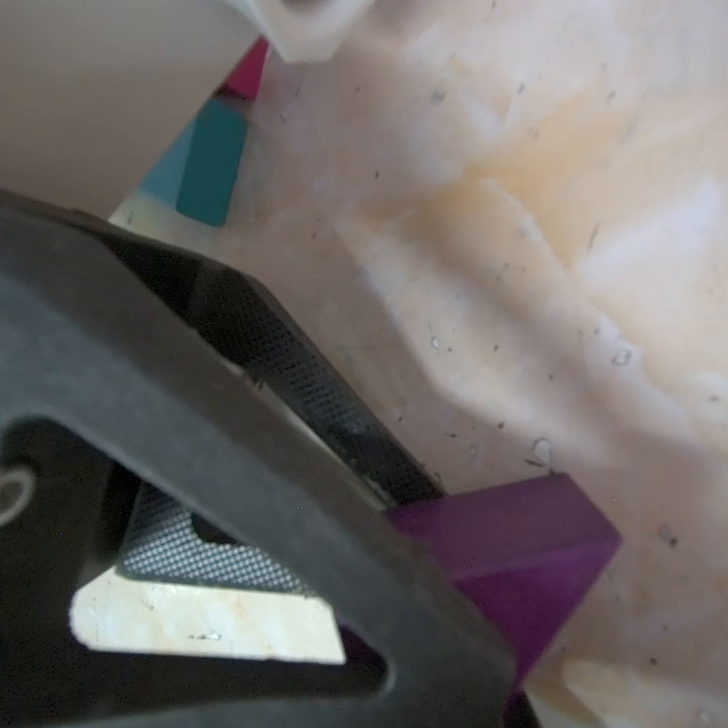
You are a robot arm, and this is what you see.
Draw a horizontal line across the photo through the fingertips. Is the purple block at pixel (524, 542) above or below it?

above

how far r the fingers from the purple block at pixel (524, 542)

1.7 in

